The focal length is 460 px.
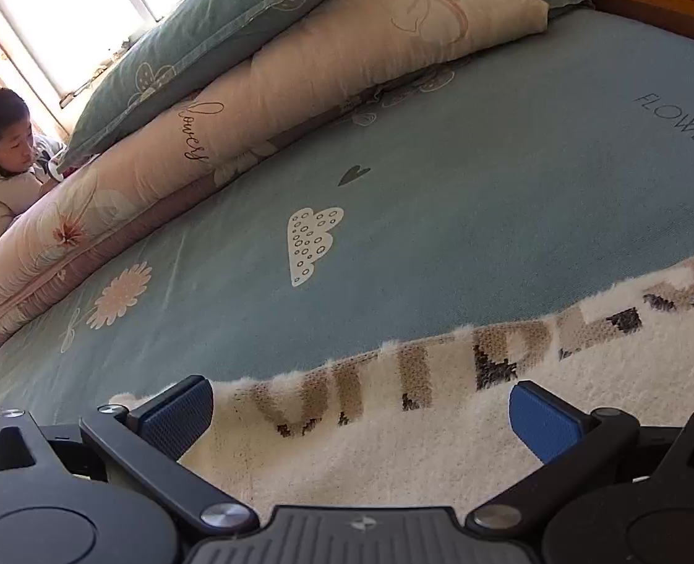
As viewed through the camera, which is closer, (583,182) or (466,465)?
(466,465)

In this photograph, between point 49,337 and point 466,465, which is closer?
point 466,465

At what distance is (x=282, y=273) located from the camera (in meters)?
0.46

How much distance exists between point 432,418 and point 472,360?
0.141 ft

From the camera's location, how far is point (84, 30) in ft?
6.31

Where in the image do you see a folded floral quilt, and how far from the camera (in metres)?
[256,117], 0.657 metres

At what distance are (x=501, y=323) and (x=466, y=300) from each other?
4.4cm

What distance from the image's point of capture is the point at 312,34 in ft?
2.08

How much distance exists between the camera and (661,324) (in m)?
0.21

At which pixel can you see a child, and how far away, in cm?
[5, 167], 106.5 cm

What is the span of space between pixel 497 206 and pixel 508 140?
0.336 ft

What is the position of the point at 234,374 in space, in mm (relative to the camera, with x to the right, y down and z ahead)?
(-98, 81, 390)

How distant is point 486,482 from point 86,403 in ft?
1.62

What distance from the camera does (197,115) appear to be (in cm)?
67.0

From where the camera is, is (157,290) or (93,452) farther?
(157,290)

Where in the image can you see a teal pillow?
(219, 18)

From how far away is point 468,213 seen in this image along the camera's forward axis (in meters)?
0.38

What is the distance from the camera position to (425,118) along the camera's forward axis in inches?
21.64

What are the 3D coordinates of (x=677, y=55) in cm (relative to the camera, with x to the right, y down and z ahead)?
(36.7, -25.3, 37.0)

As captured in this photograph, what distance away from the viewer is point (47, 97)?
2.02 metres
